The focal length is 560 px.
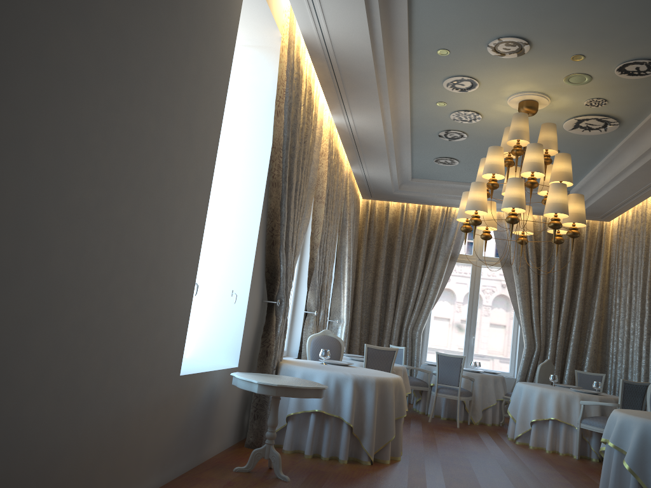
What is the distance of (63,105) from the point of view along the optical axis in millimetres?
2496

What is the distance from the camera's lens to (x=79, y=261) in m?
2.73

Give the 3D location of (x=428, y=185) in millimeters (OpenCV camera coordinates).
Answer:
(2009, -1138, 11034)

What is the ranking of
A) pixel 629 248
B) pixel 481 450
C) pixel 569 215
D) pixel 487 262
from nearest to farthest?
pixel 569 215 → pixel 481 450 → pixel 629 248 → pixel 487 262

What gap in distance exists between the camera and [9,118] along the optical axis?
2187 mm

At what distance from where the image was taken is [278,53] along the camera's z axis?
19.3ft

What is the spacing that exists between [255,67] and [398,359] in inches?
233

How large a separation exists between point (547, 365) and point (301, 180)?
18.7 feet

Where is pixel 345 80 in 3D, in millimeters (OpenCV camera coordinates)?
(230, -1877, 6463)

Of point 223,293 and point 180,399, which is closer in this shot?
point 180,399

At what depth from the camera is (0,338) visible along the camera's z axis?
2269 millimetres

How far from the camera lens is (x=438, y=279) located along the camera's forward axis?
37.4ft

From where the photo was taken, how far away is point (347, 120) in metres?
7.68

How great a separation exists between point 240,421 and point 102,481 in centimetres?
258

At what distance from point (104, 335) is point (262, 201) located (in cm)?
283

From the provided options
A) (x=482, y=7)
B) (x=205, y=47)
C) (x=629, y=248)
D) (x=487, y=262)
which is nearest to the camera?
(x=205, y=47)

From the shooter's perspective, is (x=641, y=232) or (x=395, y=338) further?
(x=395, y=338)

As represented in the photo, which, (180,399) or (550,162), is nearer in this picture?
(180,399)

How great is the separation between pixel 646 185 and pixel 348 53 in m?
5.64

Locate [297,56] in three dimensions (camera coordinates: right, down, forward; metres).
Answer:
(-0.30, -1.99, 5.97)

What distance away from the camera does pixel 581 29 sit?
5310 millimetres

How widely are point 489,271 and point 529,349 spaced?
292 inches

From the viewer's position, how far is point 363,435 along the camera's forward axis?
5495 millimetres
